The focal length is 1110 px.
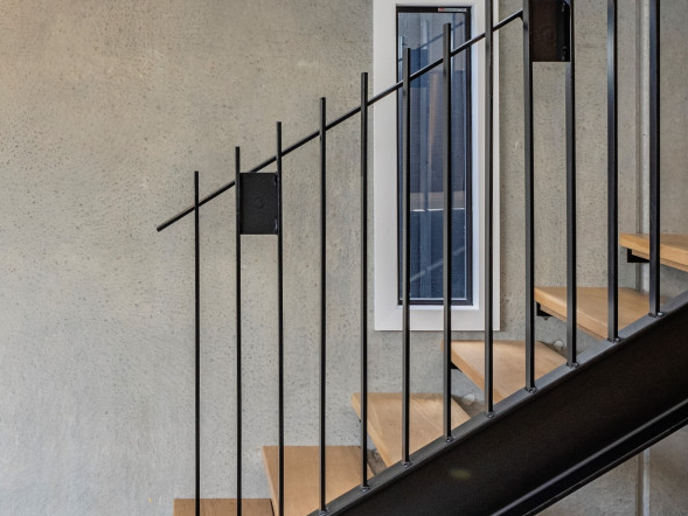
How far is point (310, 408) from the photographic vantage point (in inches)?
152

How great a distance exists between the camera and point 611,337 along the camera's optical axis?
2521 mm

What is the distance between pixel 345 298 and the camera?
3853 millimetres

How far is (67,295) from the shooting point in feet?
12.6

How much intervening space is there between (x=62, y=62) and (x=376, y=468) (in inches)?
68.0

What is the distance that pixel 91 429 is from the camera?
3864mm

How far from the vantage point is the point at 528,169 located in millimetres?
2545

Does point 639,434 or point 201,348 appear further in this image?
point 201,348

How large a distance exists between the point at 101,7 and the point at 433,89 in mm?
1149

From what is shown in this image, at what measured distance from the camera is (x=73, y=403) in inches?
152

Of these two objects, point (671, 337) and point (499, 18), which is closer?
point (671, 337)

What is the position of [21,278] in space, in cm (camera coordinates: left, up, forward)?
(108, -7, 386)

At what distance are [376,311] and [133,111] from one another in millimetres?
1062

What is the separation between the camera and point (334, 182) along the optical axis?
3.84 m

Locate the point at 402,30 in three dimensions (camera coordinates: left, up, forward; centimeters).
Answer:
(-20, 78, 382)

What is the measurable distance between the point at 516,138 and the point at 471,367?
98 centimetres

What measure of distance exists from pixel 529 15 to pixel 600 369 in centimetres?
83

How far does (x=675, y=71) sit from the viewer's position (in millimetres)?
3726

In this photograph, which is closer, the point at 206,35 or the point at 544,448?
the point at 544,448

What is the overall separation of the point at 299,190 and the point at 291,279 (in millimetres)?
306

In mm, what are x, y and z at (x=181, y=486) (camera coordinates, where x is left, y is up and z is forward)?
(555, -786, 3856)
